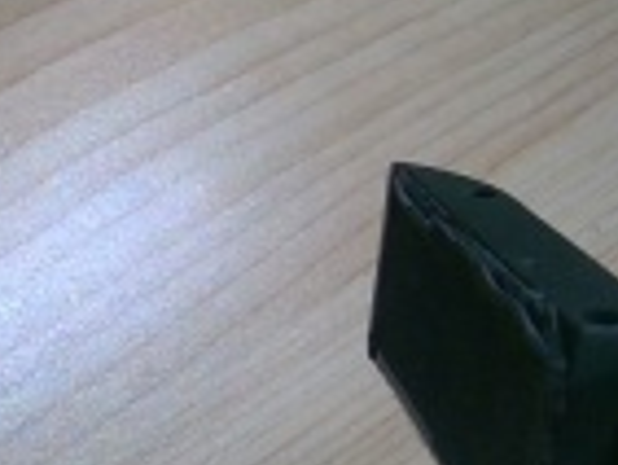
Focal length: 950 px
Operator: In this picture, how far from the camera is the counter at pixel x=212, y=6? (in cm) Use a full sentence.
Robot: The estimated depth of the counter at pixel x=212, y=6 from the camera is 19.8 cm.
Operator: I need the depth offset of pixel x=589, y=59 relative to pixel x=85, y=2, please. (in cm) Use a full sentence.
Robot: Along the depth axis, pixel x=589, y=59 lies beyond pixel x=85, y=2 by 5.6 cm.
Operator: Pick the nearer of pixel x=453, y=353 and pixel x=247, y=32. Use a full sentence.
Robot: Looking at pixel x=453, y=353 and pixel x=247, y=32, the camera sits closer to pixel x=453, y=353.
